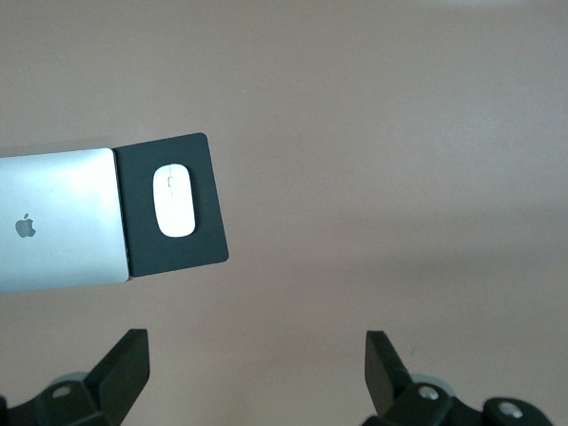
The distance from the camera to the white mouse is 58 centimetres.
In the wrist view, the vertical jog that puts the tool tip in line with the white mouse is 3 centimetres up.
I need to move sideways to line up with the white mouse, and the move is 16 centimetres left.
